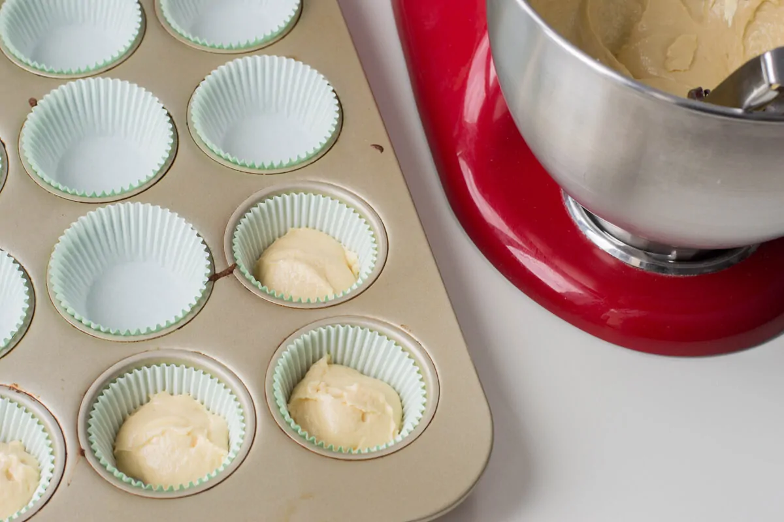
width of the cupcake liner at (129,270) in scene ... 7.7 cm
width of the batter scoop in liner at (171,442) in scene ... 5.0 cm
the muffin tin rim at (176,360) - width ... 7.7 cm
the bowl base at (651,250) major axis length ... 8.2 cm
